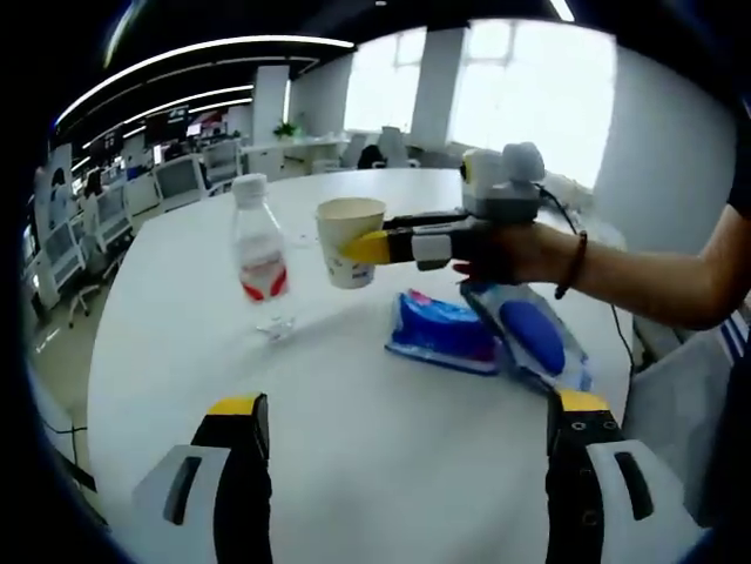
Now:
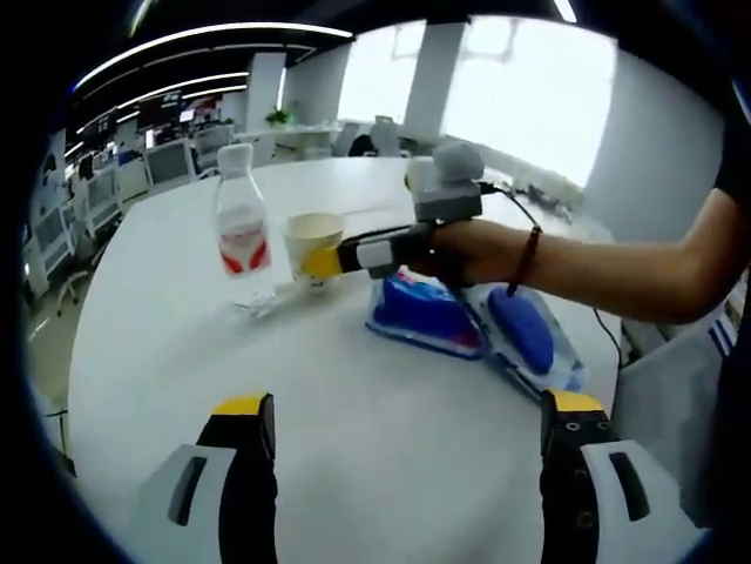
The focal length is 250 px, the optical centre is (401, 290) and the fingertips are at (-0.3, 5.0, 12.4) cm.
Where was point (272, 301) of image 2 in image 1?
[293, 325]
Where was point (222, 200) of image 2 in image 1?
[240, 229]
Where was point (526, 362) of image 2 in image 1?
[540, 365]
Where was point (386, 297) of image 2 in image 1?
[404, 321]
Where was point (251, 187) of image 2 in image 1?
[267, 216]
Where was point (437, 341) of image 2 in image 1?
[454, 359]
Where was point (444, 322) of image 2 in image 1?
[461, 340]
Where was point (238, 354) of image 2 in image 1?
[260, 376]
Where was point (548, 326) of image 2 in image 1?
[557, 330]
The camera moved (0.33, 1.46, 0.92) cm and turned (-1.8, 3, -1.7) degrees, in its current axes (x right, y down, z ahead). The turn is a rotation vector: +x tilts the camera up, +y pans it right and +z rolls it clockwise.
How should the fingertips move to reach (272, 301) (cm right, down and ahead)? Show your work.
Match in image 1: (293, 325)
Lens distortion: too large to triangulate
Depth: about 26.6 cm
Right of the camera: about -15.1 cm
Down from the camera: about 1.3 cm
Offset = (right, down, depth) - fingertips = (-15.1, 1.3, 26.6) - (-0.3, 5.0, 12.4) = (-14.8, -3.7, 14.2) cm
Between the fingers? no
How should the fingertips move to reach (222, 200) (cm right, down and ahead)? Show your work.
Match in image 1: (240, 229)
Lens distortion: too large to triangulate
Depth: about 15.7 cm
Right of the camera: about -14.8 cm
Down from the camera: about -7.4 cm
Offset = (right, down, depth) - fingertips = (-14.8, -7.4, 15.7) - (-0.3, 5.0, 12.4) = (-14.5, -12.4, 3.3) cm
Between the fingers? no
